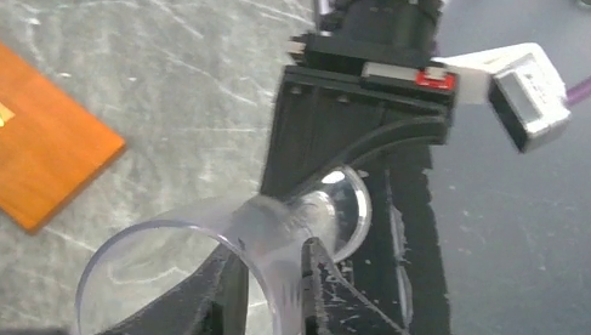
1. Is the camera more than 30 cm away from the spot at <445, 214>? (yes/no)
Yes
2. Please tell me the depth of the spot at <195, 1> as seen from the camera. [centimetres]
The spot at <195, 1> is at a depth of 63.5 cm.
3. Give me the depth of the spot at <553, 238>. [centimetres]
The range from the camera to the spot at <553, 238> is 61.8 cm.
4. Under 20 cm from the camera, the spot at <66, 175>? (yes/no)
No
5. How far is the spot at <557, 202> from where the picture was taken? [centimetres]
From where the picture was taken, the spot at <557, 202> is about 64.4 cm away.
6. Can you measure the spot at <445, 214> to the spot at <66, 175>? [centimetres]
A straight line from the spot at <445, 214> to the spot at <66, 175> would be 40.0 cm long.
